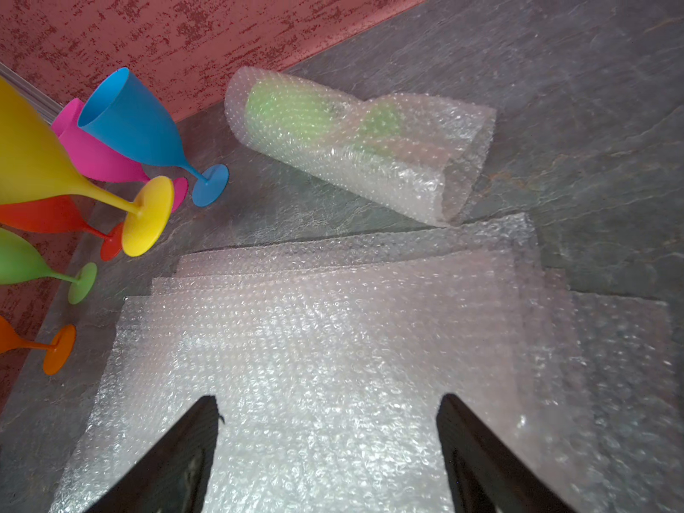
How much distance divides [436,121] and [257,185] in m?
0.253

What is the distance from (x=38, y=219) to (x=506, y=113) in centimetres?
61.8

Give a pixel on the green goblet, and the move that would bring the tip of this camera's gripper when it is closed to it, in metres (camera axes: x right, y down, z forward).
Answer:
[287,111], offset (-0.052, -0.190, 0.198)

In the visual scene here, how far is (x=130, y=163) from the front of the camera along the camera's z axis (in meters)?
0.398

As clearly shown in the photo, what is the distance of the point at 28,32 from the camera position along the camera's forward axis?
0.465 m

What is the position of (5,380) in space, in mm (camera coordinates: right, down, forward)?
(-637, 218, 503)

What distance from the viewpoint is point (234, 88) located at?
1.143 ft

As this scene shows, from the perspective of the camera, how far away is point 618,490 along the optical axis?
0.172 m

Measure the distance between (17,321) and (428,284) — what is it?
2.536ft

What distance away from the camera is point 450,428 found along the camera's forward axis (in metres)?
0.091

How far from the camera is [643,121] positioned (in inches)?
9.45

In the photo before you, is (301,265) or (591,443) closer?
(591,443)

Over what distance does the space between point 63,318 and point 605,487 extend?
71.0cm

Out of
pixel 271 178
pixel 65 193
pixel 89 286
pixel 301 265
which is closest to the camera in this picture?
pixel 65 193

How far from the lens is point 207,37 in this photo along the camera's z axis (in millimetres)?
472

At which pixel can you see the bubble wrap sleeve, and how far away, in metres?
(406, 177), 0.216 metres

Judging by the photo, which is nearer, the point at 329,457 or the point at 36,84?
the point at 329,457

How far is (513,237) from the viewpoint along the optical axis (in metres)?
0.220

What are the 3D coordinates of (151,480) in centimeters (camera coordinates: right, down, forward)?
(-4.2, 4.6, 6.1)
